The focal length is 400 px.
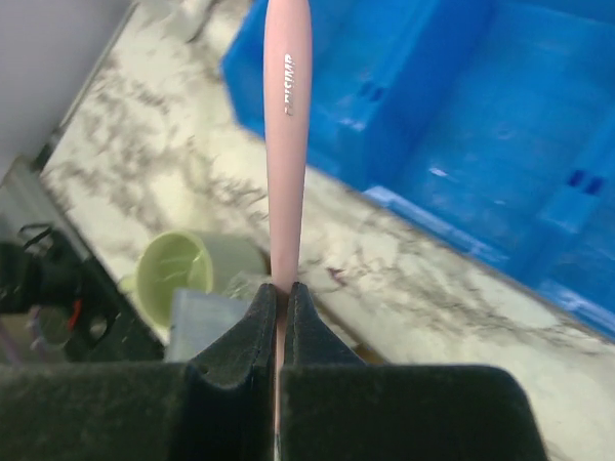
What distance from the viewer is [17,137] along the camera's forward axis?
26.82 inches

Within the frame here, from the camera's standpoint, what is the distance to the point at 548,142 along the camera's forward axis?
1.115 feet

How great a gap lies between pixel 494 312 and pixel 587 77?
211 millimetres

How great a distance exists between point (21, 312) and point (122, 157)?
0.244m

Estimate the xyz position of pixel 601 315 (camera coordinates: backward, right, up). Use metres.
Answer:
(-0.271, 0.201, -0.058)

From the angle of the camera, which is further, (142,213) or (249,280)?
(142,213)

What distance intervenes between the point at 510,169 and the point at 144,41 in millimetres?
542

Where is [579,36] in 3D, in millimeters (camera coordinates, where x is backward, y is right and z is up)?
(-342, 231, 165)

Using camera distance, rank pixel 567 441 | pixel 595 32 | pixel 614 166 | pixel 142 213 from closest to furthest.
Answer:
pixel 614 166
pixel 567 441
pixel 595 32
pixel 142 213

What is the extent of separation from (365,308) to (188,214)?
25.8 centimetres

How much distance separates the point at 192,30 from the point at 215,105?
0.112 m

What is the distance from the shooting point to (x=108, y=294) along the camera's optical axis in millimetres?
545

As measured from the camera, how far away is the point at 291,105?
0.126m

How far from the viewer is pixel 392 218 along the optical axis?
1.290 ft

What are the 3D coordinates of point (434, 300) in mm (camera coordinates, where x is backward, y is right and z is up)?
(-364, 115, -64)

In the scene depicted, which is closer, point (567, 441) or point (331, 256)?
point (567, 441)

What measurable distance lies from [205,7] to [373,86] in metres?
0.353

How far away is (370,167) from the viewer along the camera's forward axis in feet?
1.104

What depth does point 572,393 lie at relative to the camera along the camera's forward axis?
0.308 metres

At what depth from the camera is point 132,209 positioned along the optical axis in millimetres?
555

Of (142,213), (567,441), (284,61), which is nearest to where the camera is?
(284,61)

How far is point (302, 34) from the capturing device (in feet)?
0.401

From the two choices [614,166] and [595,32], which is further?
[595,32]
